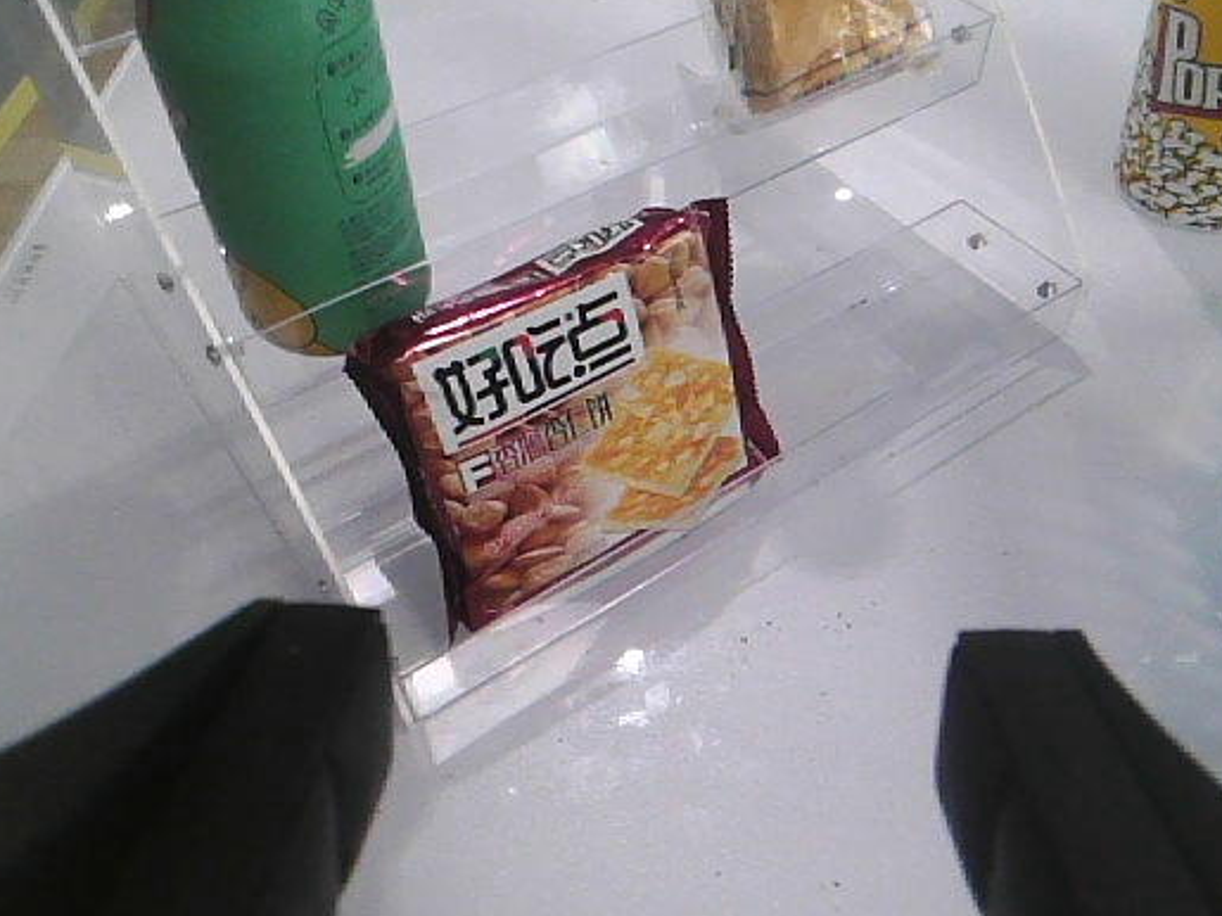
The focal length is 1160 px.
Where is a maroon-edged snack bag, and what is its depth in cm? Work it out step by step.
Location: (570, 409)
Edges: (410, 486), (740, 334)
Span in pixels = sqrt((740 - 410)^2 + (486 - 334)^2) = 363 px
Actual span ≈ 13.4 cm
Distance = focal length * actual span / span in pixels = 1160 * 13.4 / 363 = 42.8 cm
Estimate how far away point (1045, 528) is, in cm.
47.5
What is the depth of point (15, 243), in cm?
59.7
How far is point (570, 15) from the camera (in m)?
0.755
